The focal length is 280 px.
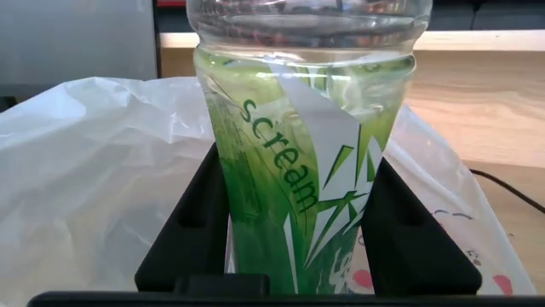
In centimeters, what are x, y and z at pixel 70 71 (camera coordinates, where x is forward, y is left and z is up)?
(33.6, 24.5, 10.0)

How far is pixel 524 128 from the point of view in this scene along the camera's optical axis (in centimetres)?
36.4

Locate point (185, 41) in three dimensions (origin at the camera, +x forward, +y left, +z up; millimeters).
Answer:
(348, 108, 140)

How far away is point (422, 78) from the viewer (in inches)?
14.75

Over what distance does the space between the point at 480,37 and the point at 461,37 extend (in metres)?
0.02

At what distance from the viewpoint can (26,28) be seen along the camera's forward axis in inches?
12.92

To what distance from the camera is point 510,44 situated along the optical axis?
267 millimetres

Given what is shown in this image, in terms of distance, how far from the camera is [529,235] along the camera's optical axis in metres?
0.26

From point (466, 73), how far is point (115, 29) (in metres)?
0.44

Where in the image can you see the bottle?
(308, 170)

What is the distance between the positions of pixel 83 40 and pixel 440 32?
399 mm

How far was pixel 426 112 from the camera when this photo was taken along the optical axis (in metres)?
0.39

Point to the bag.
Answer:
(103, 170)

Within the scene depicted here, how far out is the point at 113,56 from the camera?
1.088 ft

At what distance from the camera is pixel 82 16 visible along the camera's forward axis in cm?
32.4

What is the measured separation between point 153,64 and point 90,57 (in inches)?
3.02
